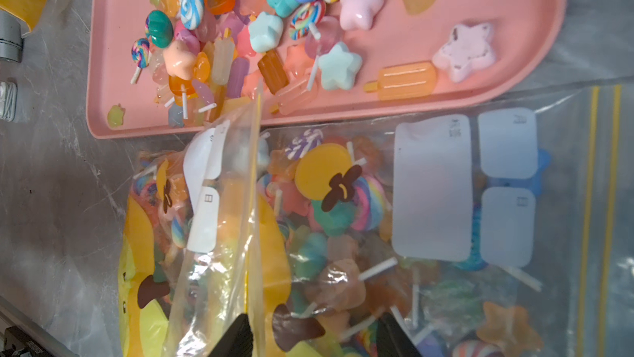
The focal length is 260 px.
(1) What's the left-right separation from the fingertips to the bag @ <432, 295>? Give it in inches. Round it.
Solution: 2 right
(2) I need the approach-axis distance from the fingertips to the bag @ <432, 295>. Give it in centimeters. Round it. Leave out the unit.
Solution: 2
